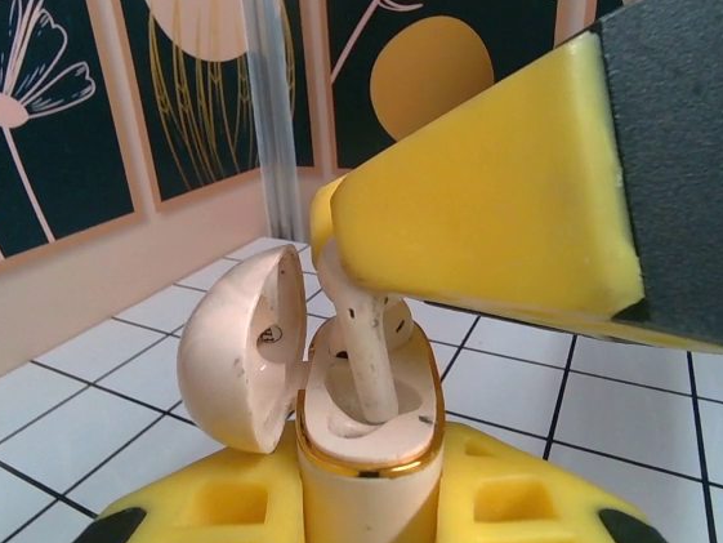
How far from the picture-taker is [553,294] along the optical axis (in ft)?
0.20

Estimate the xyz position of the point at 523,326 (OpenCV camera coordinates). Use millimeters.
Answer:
(171, 59, 541)

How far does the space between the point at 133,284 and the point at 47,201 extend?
0.482 feet

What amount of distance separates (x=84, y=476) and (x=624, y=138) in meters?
0.43

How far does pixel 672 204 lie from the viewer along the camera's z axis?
0.06 m

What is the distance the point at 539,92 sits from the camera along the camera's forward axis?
0.06 meters

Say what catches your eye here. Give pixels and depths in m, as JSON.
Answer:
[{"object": "charging case", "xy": [369, 440], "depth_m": 0.069}]

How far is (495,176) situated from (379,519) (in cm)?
4.7

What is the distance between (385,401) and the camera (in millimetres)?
73

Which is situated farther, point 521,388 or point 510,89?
point 521,388

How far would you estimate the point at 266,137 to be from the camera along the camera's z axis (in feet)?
2.64

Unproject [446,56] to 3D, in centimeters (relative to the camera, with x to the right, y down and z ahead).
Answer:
(11.2, -28.2, 66.6)

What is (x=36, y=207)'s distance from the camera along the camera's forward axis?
50.9 centimetres

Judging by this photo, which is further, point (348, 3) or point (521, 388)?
point (348, 3)

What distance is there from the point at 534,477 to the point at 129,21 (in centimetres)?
66.0

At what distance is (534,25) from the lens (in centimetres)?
60.8

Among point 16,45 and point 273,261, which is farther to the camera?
point 16,45

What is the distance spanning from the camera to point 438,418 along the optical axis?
0.07 meters
